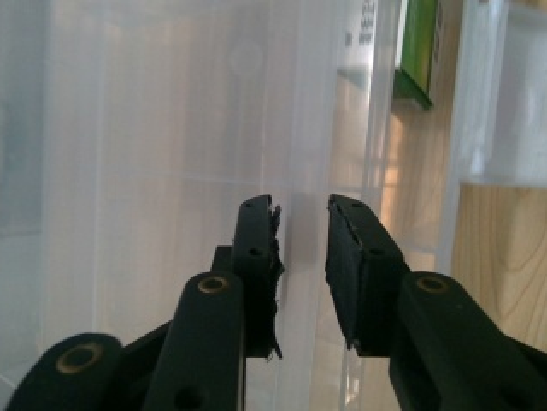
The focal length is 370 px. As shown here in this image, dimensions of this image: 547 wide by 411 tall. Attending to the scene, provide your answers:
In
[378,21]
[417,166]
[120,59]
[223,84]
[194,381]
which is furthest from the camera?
[417,166]

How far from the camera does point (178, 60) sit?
0.198m

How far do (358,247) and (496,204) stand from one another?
172 mm

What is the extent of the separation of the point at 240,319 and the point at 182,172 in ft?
0.489

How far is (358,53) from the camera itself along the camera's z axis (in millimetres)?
151

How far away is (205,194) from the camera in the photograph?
19.5 centimetres

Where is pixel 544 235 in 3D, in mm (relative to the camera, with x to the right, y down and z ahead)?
(147, 16, 205)

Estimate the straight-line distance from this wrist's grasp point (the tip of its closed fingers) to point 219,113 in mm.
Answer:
99

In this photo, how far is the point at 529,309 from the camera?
210 mm

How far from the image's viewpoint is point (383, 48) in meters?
0.151

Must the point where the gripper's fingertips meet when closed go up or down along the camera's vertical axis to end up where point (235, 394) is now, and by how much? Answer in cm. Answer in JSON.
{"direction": "down", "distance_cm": 1.8}

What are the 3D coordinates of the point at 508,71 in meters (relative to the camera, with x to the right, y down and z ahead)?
(0.091, -0.052, 0.145)

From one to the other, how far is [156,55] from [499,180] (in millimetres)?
180

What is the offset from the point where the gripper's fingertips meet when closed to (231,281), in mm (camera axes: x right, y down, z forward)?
(-14, 8, -41)

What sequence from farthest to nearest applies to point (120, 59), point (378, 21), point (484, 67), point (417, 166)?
1. point (417, 166)
2. point (120, 59)
3. point (378, 21)
4. point (484, 67)

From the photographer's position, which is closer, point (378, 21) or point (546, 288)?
point (378, 21)

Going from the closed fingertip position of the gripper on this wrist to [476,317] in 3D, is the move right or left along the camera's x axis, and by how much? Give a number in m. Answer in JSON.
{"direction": "right", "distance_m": 0.028}

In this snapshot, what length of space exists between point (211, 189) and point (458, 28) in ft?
0.570

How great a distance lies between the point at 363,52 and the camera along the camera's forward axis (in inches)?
5.91

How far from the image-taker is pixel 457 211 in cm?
22.5

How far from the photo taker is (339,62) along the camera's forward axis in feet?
0.518

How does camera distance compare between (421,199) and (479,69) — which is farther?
(421,199)

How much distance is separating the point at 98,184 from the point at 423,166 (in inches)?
7.95

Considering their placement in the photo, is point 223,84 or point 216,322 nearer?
point 216,322

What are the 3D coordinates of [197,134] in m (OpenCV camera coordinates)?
(-0.040, -0.038, 0.196)

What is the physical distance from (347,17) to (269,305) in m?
0.128

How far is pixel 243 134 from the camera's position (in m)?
0.184
